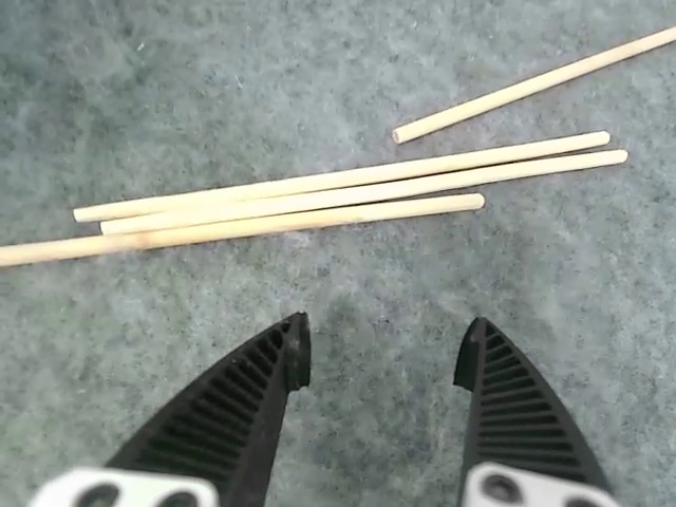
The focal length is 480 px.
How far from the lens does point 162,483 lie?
0.243ft

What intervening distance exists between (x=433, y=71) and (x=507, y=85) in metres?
0.03

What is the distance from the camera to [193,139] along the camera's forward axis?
156mm

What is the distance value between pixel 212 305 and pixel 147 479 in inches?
3.01

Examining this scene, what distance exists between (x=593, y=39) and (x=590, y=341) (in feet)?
0.39

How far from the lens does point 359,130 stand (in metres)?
0.17

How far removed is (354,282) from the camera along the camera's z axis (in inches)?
6.13

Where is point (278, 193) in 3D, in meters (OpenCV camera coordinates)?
(-0.018, -0.018, 0.156)

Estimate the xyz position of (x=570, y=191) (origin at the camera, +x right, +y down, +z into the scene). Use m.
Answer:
(0.089, -0.022, 0.181)

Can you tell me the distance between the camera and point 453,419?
6.20 inches

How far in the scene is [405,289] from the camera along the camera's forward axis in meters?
0.16

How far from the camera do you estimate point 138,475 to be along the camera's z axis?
76 mm

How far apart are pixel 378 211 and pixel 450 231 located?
0.03 meters

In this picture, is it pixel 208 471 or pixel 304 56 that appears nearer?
pixel 208 471

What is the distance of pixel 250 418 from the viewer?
0.316 feet

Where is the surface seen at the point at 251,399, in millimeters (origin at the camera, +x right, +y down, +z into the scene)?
(-17, 31, 100)

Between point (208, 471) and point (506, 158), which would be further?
point (506, 158)

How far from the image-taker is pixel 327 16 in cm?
17.2

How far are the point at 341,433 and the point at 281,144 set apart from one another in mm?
95

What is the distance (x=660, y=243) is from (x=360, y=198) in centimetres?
12.1

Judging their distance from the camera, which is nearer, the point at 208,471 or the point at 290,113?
the point at 208,471
